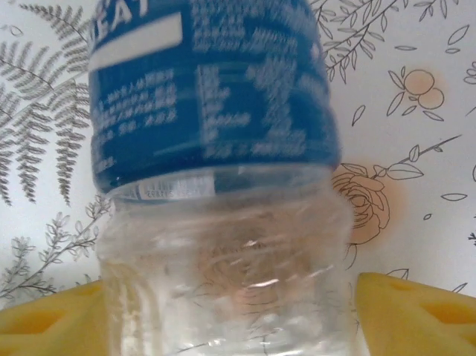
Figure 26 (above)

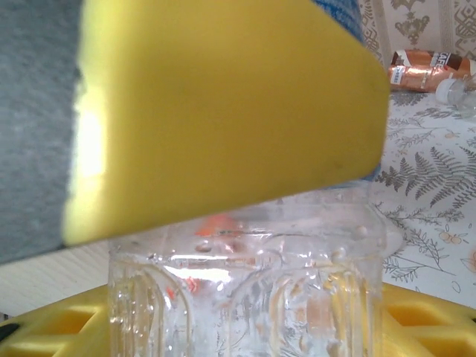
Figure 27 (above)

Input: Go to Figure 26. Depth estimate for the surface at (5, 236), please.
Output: 13 centimeters
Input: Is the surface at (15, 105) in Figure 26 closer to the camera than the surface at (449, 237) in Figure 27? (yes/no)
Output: yes
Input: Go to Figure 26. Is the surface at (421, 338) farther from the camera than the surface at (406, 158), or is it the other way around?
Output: the surface at (406, 158)
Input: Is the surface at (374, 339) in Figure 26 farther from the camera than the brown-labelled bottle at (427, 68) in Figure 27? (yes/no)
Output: no
